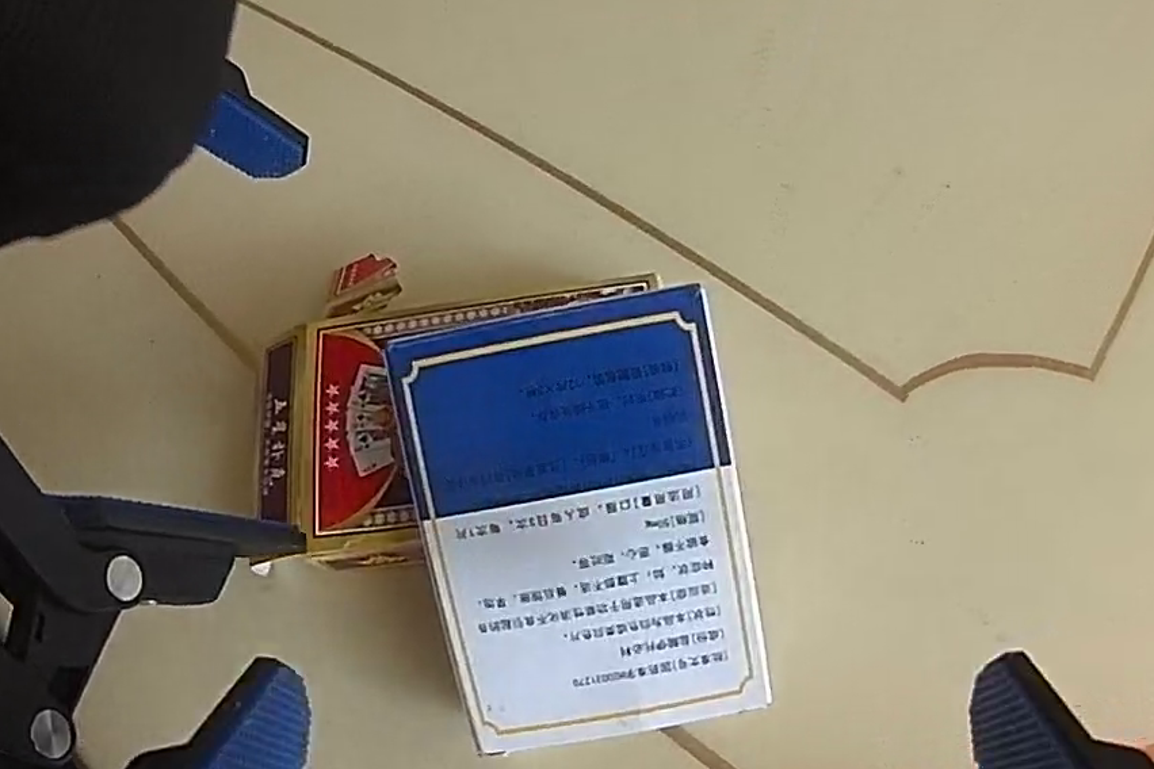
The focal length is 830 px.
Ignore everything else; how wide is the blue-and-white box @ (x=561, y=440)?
approximately 60 millimetres

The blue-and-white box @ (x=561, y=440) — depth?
approximately 153 millimetres

